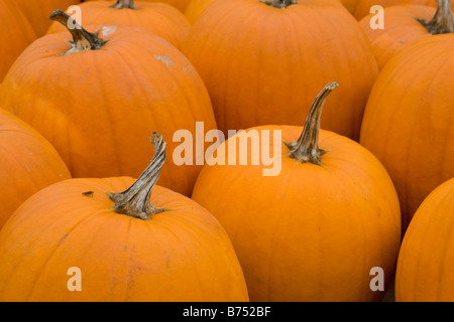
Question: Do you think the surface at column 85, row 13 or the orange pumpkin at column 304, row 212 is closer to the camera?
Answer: the orange pumpkin at column 304, row 212

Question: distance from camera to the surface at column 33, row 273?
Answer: about 1.11 m

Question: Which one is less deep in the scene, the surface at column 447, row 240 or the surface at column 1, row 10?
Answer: the surface at column 447, row 240

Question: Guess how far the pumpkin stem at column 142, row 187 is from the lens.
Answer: about 1.16 m

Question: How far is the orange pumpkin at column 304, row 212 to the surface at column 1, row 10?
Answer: about 0.81 m

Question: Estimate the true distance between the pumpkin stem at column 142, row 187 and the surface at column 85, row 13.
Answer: about 0.70 m

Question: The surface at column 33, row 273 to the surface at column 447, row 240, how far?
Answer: about 0.52 m

